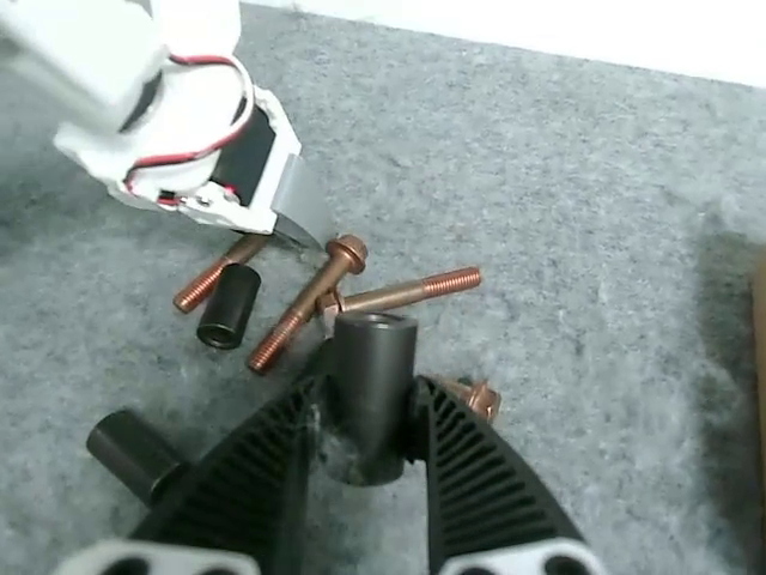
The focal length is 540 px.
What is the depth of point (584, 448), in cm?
19.9
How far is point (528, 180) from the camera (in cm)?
30.5
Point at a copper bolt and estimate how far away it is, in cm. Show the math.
Position in the image: (347, 250)
Endpoints: (249, 356), (361, 240)
Size in the image = √((361 - 249)² + (356 - 240)²) = 161 px
True size ≈ 7.3 cm
Depth = focal length × true size / size in the image = 540 × 7.3 / 161 = 24.5 cm
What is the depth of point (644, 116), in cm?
35.6
